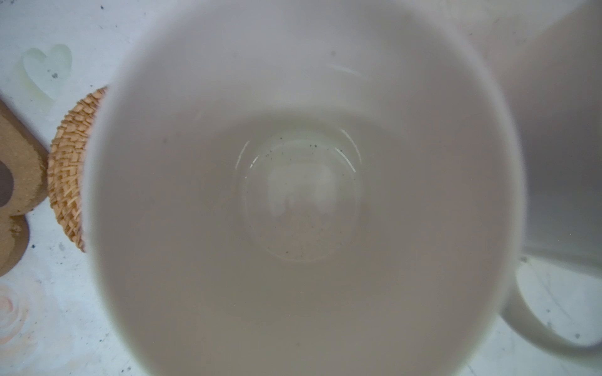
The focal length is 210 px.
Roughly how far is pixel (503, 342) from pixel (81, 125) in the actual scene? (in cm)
roughly 29.6 cm
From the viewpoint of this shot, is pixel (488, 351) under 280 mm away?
yes
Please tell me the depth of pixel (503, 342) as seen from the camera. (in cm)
roughly 13.2 cm
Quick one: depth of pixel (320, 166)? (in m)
roughly 0.121 m
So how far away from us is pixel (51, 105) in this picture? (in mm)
roughly 139 mm
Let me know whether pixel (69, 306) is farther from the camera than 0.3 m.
no
